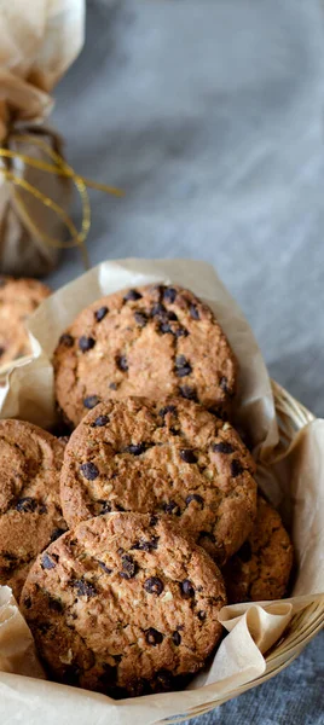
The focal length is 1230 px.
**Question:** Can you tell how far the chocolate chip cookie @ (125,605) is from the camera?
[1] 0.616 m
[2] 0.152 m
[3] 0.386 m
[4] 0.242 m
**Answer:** 3

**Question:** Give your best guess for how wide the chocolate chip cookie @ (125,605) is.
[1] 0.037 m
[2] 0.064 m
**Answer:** 2

